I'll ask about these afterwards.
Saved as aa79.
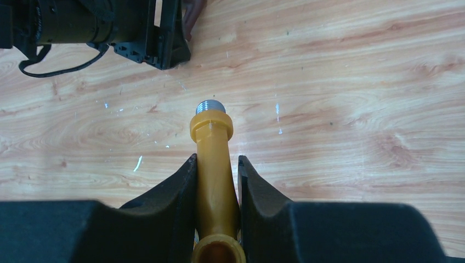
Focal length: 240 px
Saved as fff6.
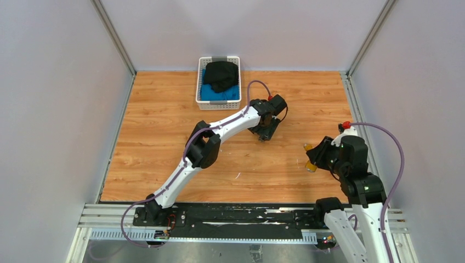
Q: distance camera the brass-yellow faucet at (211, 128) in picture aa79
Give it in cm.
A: 13.7
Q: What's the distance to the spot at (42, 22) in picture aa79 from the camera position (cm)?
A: 18.9
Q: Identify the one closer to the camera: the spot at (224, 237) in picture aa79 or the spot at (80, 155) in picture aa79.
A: spot at (224, 237) in picture aa79
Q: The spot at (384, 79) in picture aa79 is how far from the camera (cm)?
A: 27.5
